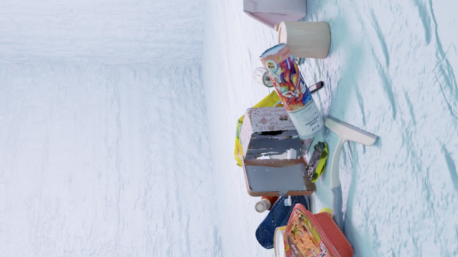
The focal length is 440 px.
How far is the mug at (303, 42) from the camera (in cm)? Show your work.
Edge pixels: (278, 39), (330, 39)
True size across the line of sight: about 12.3 cm
Size in the image = 330 - 278 = 52 px
Depth = focal length * true size / size in the image = 440 * 12.3 / 52 = 104.1 cm
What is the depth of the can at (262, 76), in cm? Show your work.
Edge pixels: (259, 67), (269, 87)
True size across the line of sight: about 7.7 cm
Size in the image = sqrt((269 - 259)^2 + (87 - 67)^2) = 22 px
Depth = focal length * true size / size in the image = 440 * 7.7 / 22 = 154.0 cm
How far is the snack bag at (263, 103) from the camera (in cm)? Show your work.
Edge pixels: (277, 94), (234, 159)
True size across the line of sight: about 24.2 cm
Size in the image = sqrt((277 - 234)^2 + (159 - 94)^2) = 78 px
Depth = focal length * true size / size in the image = 440 * 24.2 / 78 = 136.5 cm
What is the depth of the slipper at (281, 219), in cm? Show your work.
Edge pixels: (305, 195), (259, 243)
True size across the line of sight: about 19.1 cm
Size in the image = sqrt((305 - 259)^2 + (243 - 195)^2) = 66 px
Depth = focal length * true size / size in the image = 440 * 19.1 / 66 = 127.3 cm
